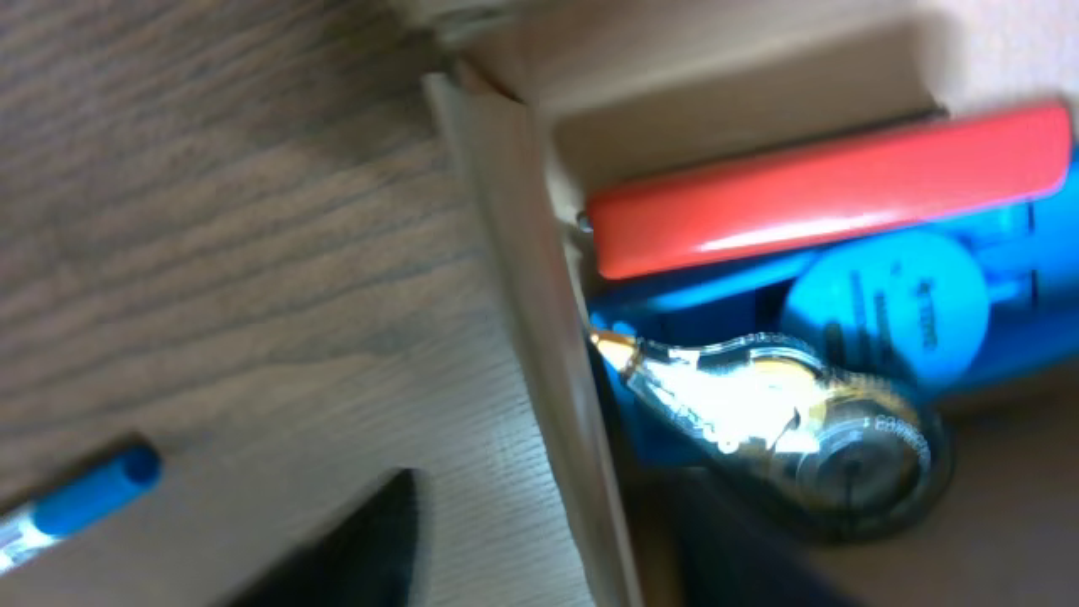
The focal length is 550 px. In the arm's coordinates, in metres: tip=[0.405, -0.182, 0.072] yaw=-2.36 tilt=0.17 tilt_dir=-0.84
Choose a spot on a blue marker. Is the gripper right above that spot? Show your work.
Blue marker: at (54, 516)
Spot straight below the gripper: (539, 340)
Gap right in the picture: about -0.159 m
Gap up in the picture: about -0.059 m
Picture right, in the arm's axes = (cos(yaw), sin(yaw)) = (cos(-2.36), sin(-2.36)) = (-0.710, -0.704)
Picture up, in the arm's axes = (-sin(yaw), cos(yaw)) = (0.704, -0.710)
Move = gap right * picture right + gap up * picture up = -0.159 * (-0.710, -0.704) + (-0.059) * (0.704, -0.710) = (0.071, 0.154) m
New position = tip + move = (0.405, -0.182) + (0.071, 0.154) = (0.476, -0.028) m
Length of the move = sqrt(0.071^2 + 0.154^2) = 0.170 m
Lined up (within 0.02 m)? 0.170 >= 0.02, so no
